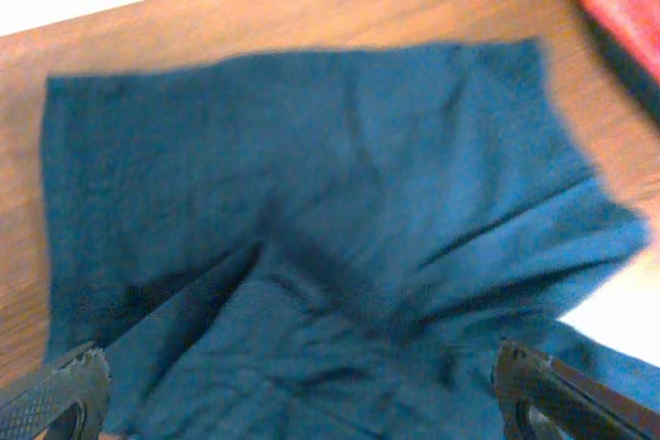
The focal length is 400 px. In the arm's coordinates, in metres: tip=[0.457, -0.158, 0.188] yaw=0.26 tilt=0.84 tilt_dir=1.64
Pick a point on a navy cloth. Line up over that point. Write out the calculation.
Navy cloth: at (334, 215)
Where the gripper would land: (244, 367)
Error right in the image ≈ 0.067 m
Error up in the image ≈ 0.120 m
Image right, in the arm's axes = (cos(yaw), sin(yaw)) = (cos(0.26), sin(0.26)) = (0.966, 0.257)
Image up, in the arm's axes = (-sin(yaw), cos(yaw)) = (-0.257, 0.966)
Move = error right · image right + error up · image up = 0.067 · (0.966, 0.257) + 0.120 · (-0.257, 0.966) = (0.034, 0.133) m
New position = tip + move = (0.457, -0.158) + (0.034, 0.133) = (0.491, -0.025) m
Length of the move = √(0.034² + 0.133²) = 0.137 m
Already lined up (within 0.02 m)? 0.137 ≥ 0.02, so no
